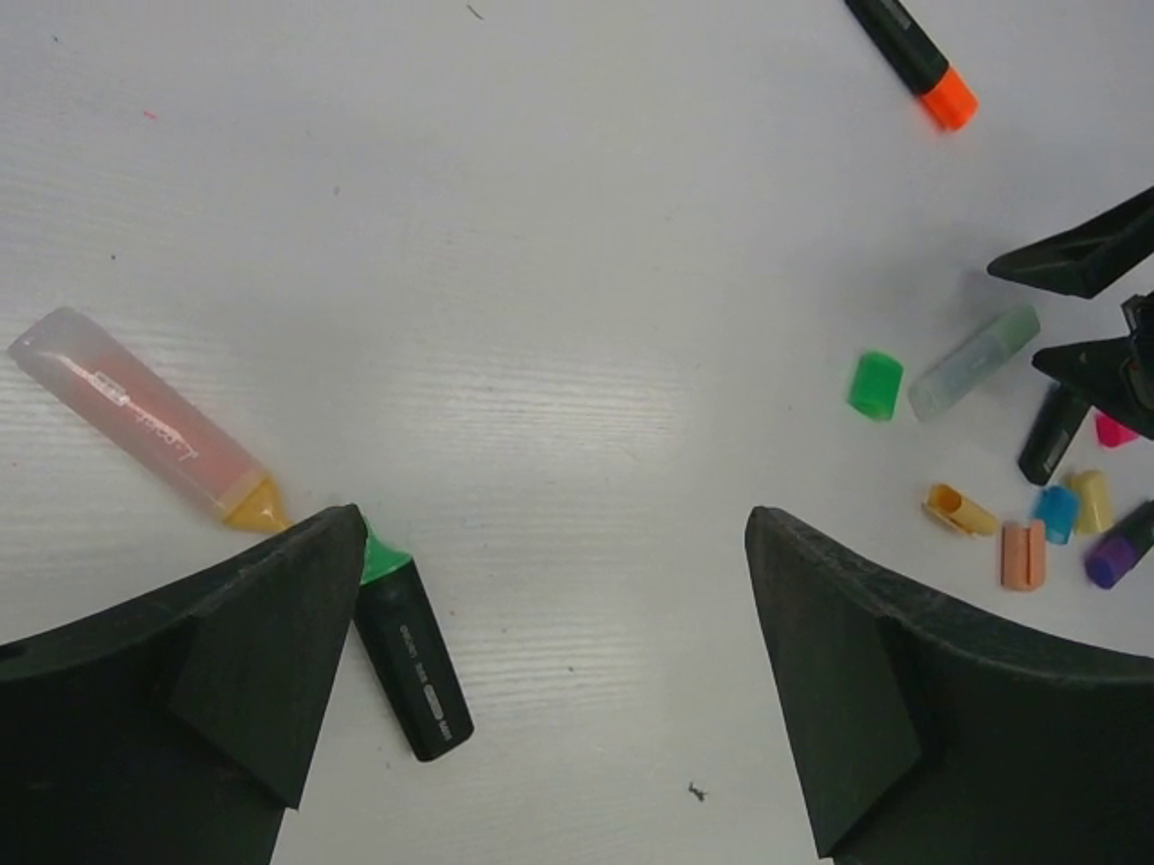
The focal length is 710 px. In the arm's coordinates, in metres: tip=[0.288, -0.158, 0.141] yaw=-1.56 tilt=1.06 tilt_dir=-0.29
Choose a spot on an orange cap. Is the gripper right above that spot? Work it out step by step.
Orange cap: pixel (951, 103)
Where the gripper would land: (404, 515)
Offset right in the image ≈ 0.311 m
Offset up in the image ≈ 0.237 m
Image right, in the arm's axes = (cos(yaw), sin(yaw)) = (cos(-1.56), sin(-1.56)) = (0.011, -1.000)
Image up, in the arm's axes = (-sin(yaw), cos(yaw)) = (1.000, 0.011)
Move = offset right × image right + offset up × image up = 0.311 × (0.011, -1.000) + 0.237 × (1.000, 0.011) = (0.240, -0.308) m
Goal = tip + move = (0.288, -0.158) + (0.240, -0.308) = (0.528, -0.466) m
Length of the move = √(0.240² + (-0.308)²) = 0.390 m
Lined up (within 0.02 m)? 0.390 ≥ 0.02, so no
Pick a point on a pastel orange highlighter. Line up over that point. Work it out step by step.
Pastel orange highlighter: pixel (65, 350)
Where the gripper would land: (404, 515)
Offset right in the image ≈ -0.107 m
Offset up in the image ≈ 0.051 m
Image right, in the arm's axes = (cos(yaw), sin(yaw)) = (cos(-1.56), sin(-1.56)) = (0.011, -1.000)
Image up, in the arm's axes = (-sin(yaw), cos(yaw)) = (1.000, 0.011)
Move = offset right × image right + offset up × image up = -0.107 × (0.011, -1.000) + 0.051 × (1.000, 0.011) = (0.050, 0.108) m
Goal = tip + move = (0.288, -0.158) + (0.050, 0.108) = (0.338, -0.050) m
Length of the move = √(0.050² + 0.108²) = 0.119 m
Lined up already (within 0.02 m)? 0.119 ≥ 0.02, so no
